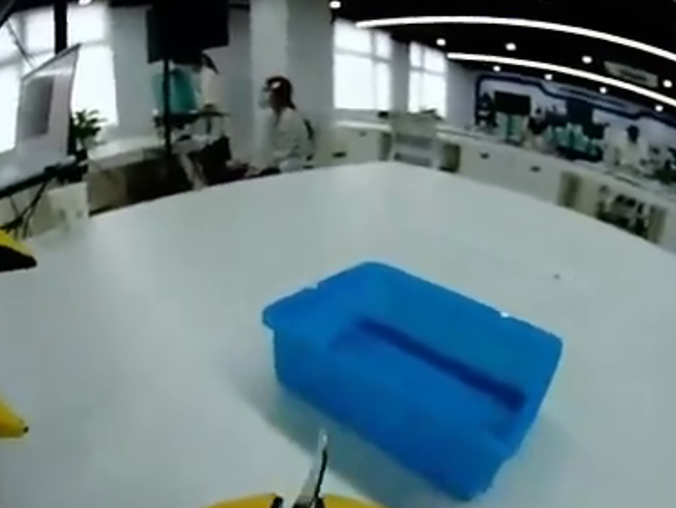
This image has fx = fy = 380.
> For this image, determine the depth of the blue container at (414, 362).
0.27 m.
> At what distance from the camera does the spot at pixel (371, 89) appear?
5.50 m.
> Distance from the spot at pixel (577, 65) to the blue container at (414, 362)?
6.24 m.
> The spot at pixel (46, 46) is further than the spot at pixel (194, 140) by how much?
0.69 m.
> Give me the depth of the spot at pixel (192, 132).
2.21 m.
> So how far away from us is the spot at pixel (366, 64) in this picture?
5.30 m.
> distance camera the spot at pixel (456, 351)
0.27 m.
